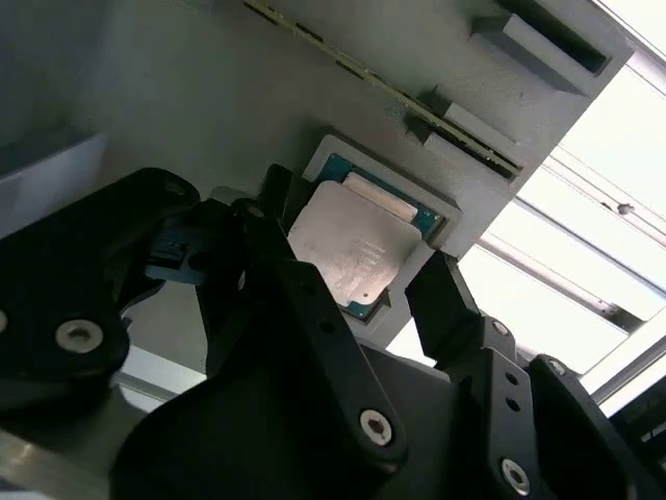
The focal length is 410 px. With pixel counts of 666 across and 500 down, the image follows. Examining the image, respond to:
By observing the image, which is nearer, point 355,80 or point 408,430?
point 408,430

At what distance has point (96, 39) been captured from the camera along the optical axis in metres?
0.132

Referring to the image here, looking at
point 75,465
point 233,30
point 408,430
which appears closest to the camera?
point 75,465

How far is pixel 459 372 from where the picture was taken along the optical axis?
0.341 ft

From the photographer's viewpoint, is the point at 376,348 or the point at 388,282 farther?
the point at 388,282

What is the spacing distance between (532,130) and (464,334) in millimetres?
79

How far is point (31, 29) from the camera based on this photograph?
0.131 m

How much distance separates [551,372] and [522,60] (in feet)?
0.308

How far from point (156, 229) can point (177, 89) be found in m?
0.070

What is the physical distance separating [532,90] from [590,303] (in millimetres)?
108

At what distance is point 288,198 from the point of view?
0.509ft

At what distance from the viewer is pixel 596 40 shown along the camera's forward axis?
11.3 centimetres

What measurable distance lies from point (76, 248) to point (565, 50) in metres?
0.135

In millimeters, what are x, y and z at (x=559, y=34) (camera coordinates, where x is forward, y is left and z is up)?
(115, -64, 60)

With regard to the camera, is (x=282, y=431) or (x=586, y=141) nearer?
(x=282, y=431)

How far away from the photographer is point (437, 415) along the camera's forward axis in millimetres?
79

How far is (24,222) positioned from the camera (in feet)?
0.401

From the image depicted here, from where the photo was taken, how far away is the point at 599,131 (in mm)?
152

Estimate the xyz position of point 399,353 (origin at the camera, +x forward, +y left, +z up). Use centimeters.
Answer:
(20.1, -3.3, -5.2)

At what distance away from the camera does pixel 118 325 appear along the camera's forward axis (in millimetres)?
63

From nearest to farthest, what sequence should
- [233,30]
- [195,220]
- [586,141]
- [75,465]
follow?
[75,465]
[195,220]
[233,30]
[586,141]

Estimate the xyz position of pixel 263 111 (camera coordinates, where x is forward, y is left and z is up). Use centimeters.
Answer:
(14.3, 2.4, 4.7)

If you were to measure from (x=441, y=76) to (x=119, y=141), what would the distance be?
116 millimetres
